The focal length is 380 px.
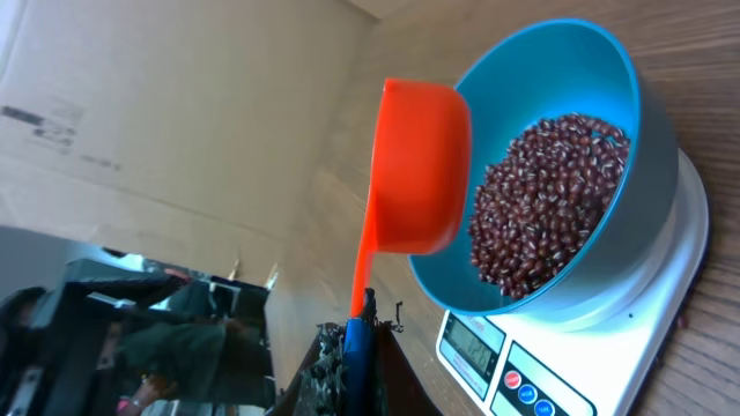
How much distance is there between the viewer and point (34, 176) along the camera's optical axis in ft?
2.725

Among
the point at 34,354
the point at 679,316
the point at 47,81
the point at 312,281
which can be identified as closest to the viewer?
the point at 679,316

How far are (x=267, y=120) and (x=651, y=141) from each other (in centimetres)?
89.7

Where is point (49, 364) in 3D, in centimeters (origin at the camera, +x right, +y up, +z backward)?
(-20.8, -10.4, -24.4)

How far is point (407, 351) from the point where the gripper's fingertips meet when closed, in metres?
0.328

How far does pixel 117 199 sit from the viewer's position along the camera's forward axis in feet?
2.920

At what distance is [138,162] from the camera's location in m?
0.883

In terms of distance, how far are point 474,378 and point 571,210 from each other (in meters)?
0.151

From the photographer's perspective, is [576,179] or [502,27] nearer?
[576,179]

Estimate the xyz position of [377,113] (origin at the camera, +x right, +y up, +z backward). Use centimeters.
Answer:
(1.9, 17.4, -70.6)

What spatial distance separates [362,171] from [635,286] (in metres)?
0.524

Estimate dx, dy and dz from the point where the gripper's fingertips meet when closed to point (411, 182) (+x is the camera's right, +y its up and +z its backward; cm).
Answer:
(1.3, 4.2, -1.8)

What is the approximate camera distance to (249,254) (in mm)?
1012

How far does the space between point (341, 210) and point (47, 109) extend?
2.255 ft

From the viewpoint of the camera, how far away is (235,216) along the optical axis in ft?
3.208

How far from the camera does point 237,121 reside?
3.029ft

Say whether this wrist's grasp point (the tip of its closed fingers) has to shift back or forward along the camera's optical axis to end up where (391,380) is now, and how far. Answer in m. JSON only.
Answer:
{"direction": "back", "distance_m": 0.031}

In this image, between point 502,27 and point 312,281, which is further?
point 312,281

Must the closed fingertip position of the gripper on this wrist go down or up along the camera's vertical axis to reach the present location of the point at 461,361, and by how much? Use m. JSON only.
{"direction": "down", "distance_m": 0.091}

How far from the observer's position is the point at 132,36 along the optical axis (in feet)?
2.677

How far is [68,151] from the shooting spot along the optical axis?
838 millimetres

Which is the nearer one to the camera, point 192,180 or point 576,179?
point 576,179

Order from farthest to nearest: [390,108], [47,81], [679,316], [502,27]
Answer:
[47,81], [502,27], [679,316], [390,108]

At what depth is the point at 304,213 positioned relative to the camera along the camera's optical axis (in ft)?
3.130

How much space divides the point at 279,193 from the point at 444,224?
36.16 inches

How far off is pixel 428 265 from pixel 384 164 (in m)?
0.154

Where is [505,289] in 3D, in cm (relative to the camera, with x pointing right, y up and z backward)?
(8.5, -5.1, -23.1)
